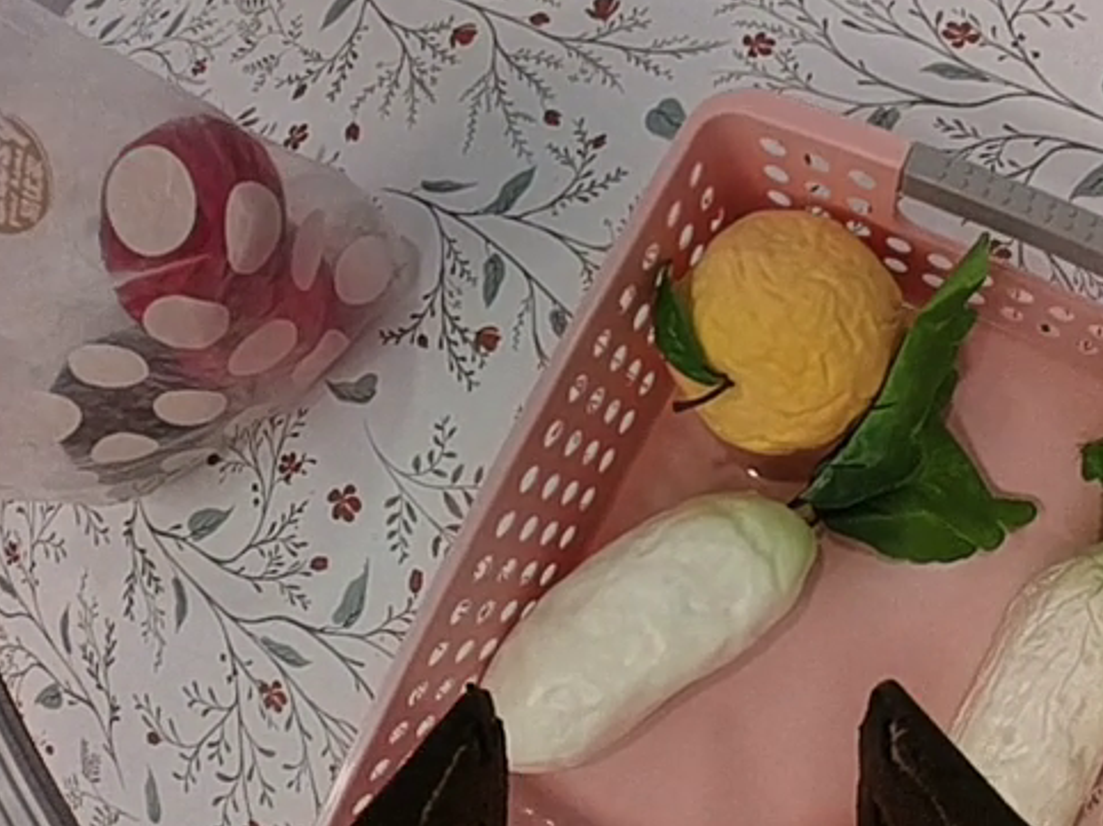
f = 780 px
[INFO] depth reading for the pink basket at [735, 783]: 23.6 centimetres
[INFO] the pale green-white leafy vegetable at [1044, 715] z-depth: 18.5 centimetres
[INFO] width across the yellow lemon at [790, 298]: 6.0 centimetres
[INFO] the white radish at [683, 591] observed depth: 21.1 centimetres
